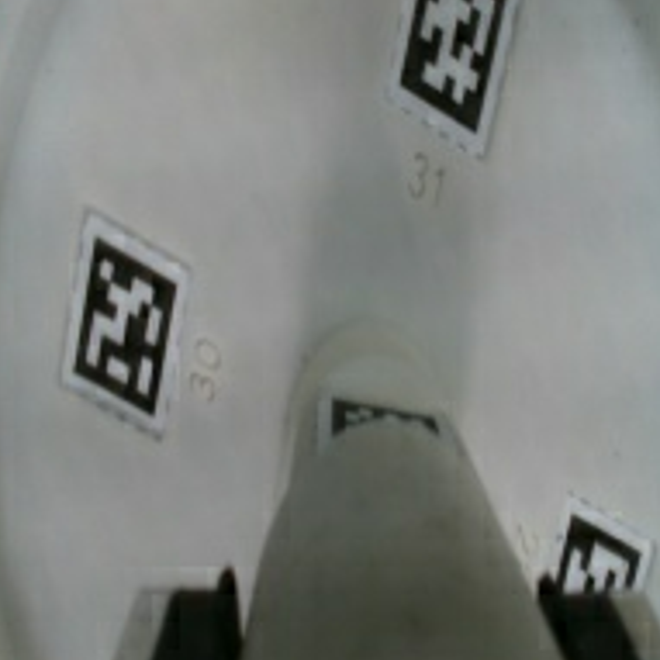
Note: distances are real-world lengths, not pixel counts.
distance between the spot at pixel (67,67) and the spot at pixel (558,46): 11 cm
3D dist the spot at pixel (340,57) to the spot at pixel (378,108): 1 cm
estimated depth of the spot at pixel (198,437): 14 cm
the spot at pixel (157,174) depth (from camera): 13 cm
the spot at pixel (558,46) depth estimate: 13 cm
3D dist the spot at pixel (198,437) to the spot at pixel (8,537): 5 cm
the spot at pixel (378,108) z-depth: 13 cm
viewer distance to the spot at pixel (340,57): 13 cm
